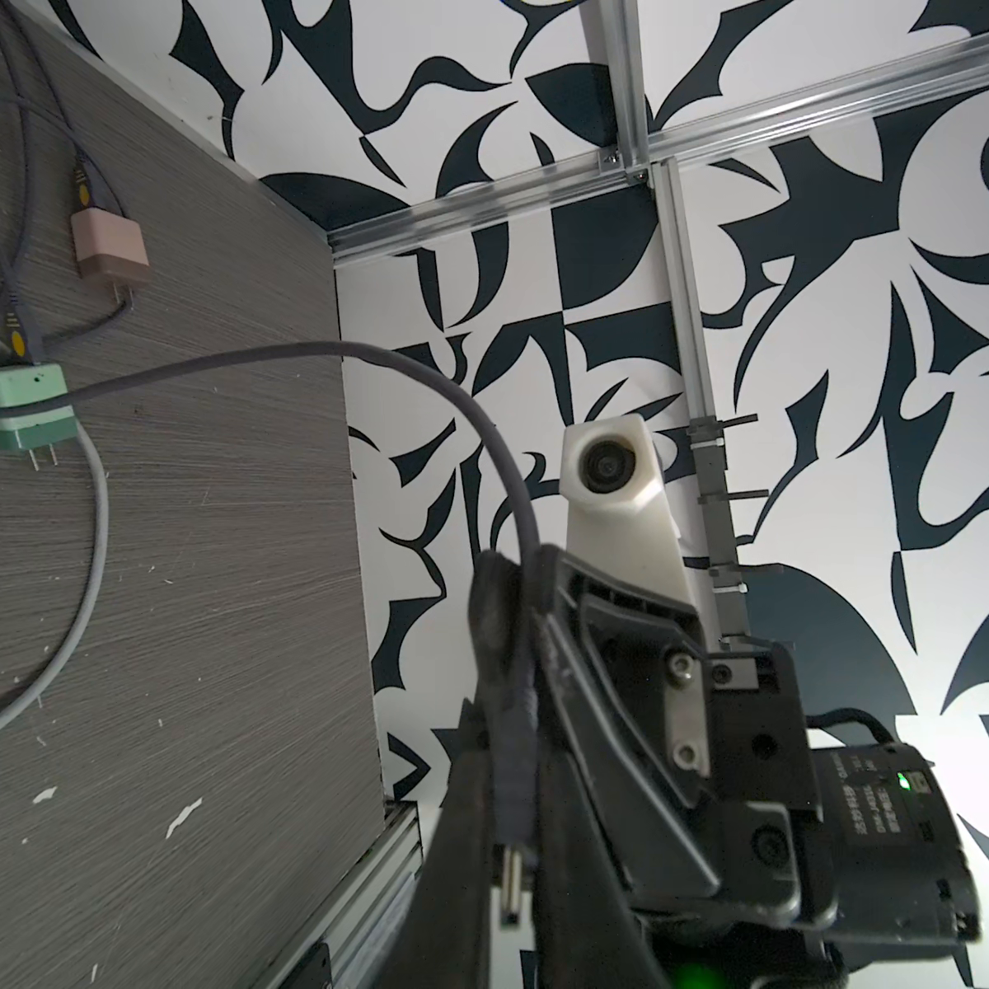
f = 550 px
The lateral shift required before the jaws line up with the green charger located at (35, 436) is 28.5 cm left.
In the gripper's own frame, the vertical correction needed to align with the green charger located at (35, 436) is 4.3 cm down.
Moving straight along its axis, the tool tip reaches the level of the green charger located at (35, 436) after 24.8 cm.
